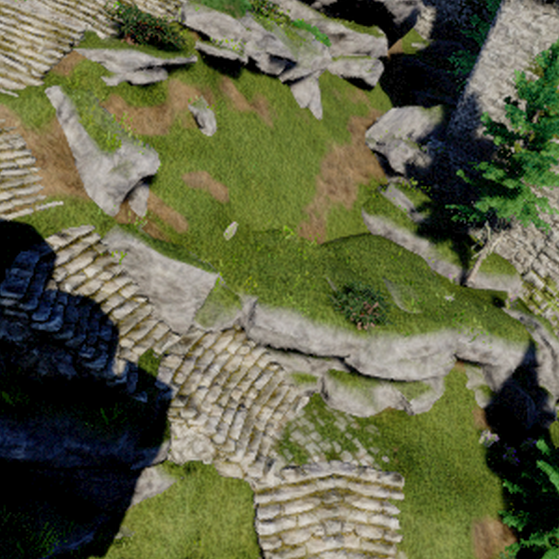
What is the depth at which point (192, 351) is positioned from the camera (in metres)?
17.5

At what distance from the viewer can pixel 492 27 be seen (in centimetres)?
2440

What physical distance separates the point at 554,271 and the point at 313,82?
526 inches

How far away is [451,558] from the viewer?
16.8 meters

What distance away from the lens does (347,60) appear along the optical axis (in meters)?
30.7

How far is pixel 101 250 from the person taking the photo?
16.8 m

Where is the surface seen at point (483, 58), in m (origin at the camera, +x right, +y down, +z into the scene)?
(9.24, -10.02, 24.85)

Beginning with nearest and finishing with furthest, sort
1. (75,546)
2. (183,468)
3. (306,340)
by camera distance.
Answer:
(75,546) → (183,468) → (306,340)

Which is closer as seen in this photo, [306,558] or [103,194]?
[306,558]

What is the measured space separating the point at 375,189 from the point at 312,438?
41.4ft

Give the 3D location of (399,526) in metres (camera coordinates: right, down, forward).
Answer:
(3.37, 6.50, 17.02)

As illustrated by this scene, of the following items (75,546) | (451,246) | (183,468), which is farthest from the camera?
(451,246)

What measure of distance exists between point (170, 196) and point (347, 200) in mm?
8772

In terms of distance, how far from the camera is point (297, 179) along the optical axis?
23814 millimetres

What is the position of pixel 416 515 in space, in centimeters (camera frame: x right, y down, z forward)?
(388, 632, 1718)

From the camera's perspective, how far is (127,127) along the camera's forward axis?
19.1 meters

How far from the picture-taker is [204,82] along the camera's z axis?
21.6 meters

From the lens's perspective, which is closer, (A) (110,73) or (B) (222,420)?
(B) (222,420)

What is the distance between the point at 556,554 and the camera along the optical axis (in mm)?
17148

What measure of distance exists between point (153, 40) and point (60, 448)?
1303cm

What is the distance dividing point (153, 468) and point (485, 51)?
69.1ft

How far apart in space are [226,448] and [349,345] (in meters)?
4.96

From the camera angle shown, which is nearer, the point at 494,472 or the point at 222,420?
the point at 222,420
